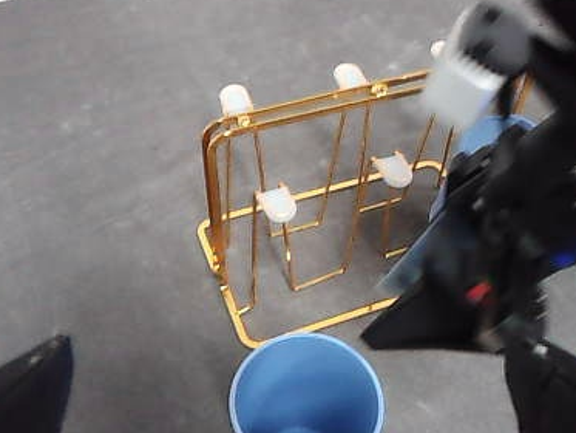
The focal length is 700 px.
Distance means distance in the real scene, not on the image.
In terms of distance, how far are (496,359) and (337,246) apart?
0.154 m

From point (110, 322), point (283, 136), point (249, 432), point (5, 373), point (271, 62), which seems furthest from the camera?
point (271, 62)

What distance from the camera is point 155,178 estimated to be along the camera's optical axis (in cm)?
63.4

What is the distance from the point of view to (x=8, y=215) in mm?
604

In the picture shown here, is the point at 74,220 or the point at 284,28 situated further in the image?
the point at 284,28

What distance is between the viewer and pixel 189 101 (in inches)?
27.52

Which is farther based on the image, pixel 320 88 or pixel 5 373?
pixel 320 88

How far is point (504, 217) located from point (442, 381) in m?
0.226

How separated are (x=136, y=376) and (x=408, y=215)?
0.865ft

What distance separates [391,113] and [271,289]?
0.781 ft

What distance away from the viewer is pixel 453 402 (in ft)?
1.636

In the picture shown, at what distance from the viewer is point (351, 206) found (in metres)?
0.615

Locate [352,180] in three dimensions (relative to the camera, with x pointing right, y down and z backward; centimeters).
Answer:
(5.9, -3.3, -63.4)

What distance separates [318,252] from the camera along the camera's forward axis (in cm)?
58.3

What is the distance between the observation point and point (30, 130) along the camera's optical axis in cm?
66.9

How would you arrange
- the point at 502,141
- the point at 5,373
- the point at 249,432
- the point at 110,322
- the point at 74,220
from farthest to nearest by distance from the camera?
the point at 74,220 > the point at 110,322 > the point at 249,432 > the point at 502,141 > the point at 5,373

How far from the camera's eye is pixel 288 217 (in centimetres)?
42.4

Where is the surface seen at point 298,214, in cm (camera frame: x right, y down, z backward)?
(0.9, -0.2, -60.9)

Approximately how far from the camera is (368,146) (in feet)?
2.181

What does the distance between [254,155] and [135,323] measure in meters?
0.200

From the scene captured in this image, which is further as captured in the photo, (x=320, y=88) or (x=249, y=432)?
(x=320, y=88)

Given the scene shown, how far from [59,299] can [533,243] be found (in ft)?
1.242

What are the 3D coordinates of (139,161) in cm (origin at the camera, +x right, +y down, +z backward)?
(-13.7, -5.1, -64.6)
